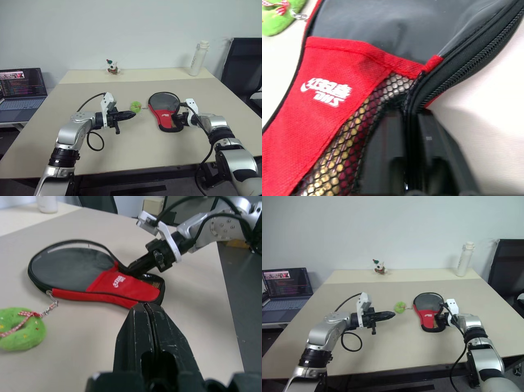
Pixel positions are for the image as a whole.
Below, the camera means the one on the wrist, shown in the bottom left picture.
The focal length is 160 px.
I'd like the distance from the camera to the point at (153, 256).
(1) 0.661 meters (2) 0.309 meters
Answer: 2
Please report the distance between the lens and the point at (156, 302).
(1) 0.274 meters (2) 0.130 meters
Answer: 1
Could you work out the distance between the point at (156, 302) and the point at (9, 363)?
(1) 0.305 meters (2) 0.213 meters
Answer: 2
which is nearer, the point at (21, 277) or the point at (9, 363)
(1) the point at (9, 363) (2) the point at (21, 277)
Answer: 1
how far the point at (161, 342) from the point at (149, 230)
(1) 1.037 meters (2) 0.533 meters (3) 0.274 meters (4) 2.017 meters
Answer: 3
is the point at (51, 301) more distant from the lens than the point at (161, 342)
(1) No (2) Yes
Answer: 2
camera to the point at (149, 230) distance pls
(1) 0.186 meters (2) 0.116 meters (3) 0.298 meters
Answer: 3
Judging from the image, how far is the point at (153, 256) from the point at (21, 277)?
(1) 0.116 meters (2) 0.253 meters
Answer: 2
